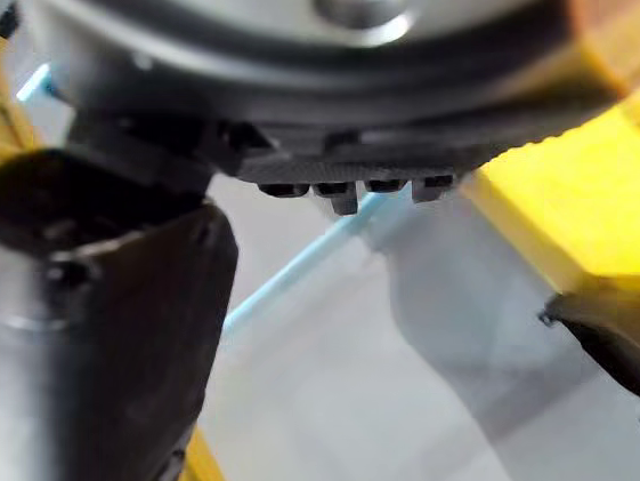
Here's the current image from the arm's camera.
range to point (x=90, y=22) = 4 cm
range to point (x=560, y=87) = 5 cm
range to point (x=25, y=291) = 4 cm
range to point (x=103, y=415) = 5 cm
range to point (x=354, y=272) = 75 cm
range to point (x=466, y=37) = 5 cm
